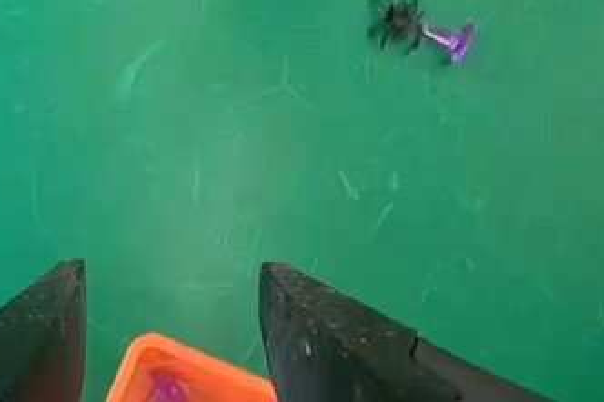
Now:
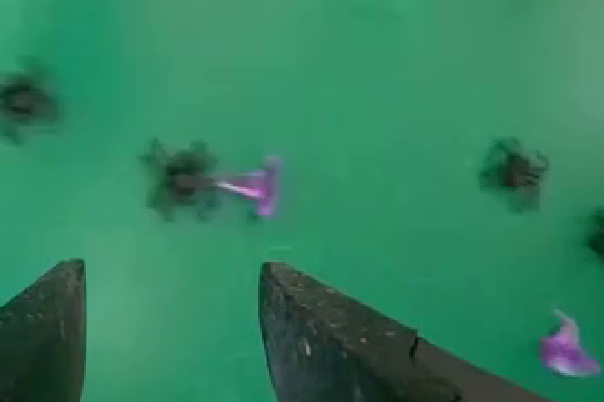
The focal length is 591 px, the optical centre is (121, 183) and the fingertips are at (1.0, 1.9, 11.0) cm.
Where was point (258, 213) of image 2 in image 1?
[449, 58]
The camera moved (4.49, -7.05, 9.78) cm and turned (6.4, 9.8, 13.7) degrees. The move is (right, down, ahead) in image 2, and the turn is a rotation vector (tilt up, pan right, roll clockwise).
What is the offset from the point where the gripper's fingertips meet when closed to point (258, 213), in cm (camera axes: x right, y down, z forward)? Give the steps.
Same point in image 1: (449, 58)
Lens distortion: small
Without the rotation = (449, 58) rotated by (-6.4, -9.8, -13.7) degrees = (295, 76)
Shift in y = 76 - 213 = -137 px
Pixels from centre = 76 - 183 = -107 px
Depth = (focal length · move down - pixels from centre · move ahead) / shift = (591 · (-7.05) - (-107) · 9.78) / (-137) = (-4166.55 - (-1046.46)) / (-137) = -3120.09 / (-137) = 22.8 cm
Right of the camera = (x - centre x) · depth / focal length = (258 - 121) · 22.8 / 591 = 5.3 cm
Down from the camera = (y - centre y) · depth / focal length = (213 - 183) · 22.8 / 591 = 1.2 cm
From the fingertips = (right, down, depth) - fingertips = (5.3, 1.2, 22.8) - (1.0, 1.9, 11.0) = (4.3, -0.7, 11.8) cm
Between the fingers? no
